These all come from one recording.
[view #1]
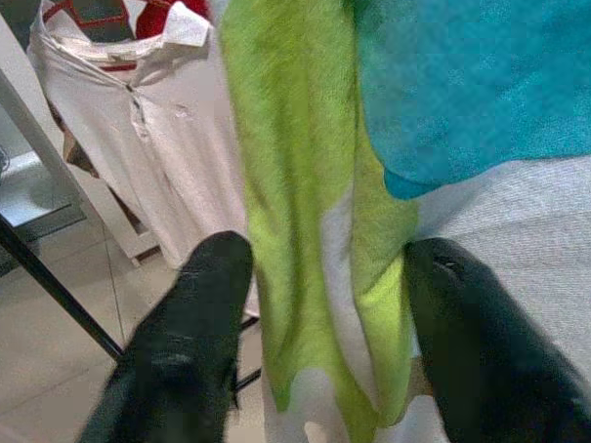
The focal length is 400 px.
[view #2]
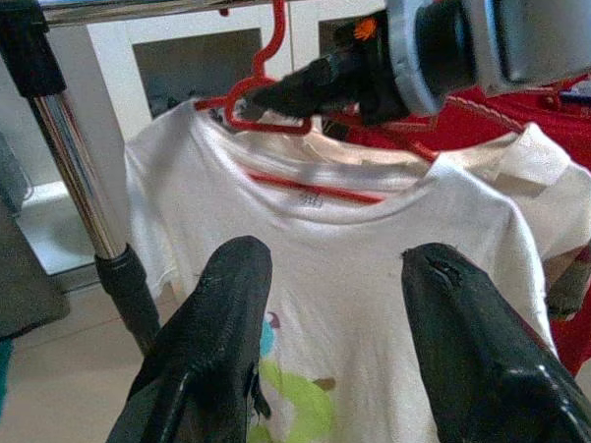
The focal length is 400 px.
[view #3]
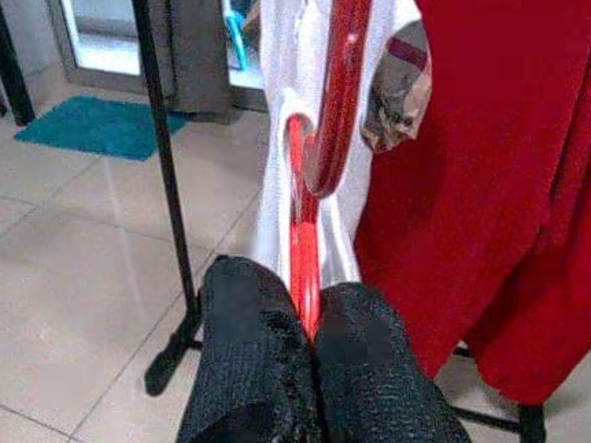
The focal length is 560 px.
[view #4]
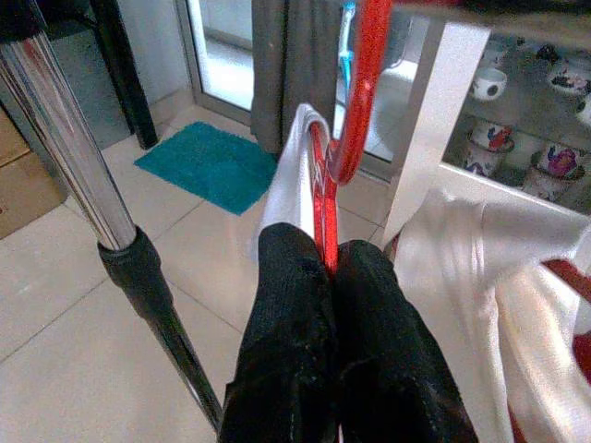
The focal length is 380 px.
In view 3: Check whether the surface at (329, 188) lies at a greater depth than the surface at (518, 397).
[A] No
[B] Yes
[A]
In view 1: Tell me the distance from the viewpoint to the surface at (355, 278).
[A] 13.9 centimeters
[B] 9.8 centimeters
[B]
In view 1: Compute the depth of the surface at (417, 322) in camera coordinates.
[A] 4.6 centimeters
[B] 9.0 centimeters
[B]
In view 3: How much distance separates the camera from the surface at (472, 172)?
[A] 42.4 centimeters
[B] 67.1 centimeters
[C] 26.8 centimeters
[B]
